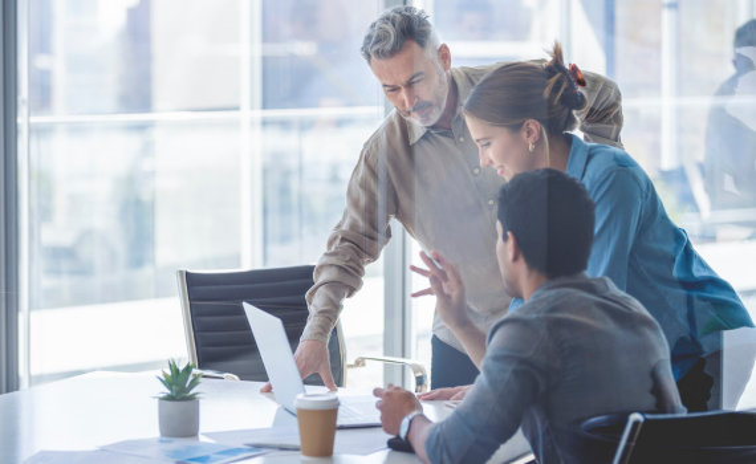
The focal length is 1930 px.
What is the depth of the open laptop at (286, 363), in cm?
412.5
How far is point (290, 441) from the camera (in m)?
4.041
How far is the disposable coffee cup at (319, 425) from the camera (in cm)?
388.9
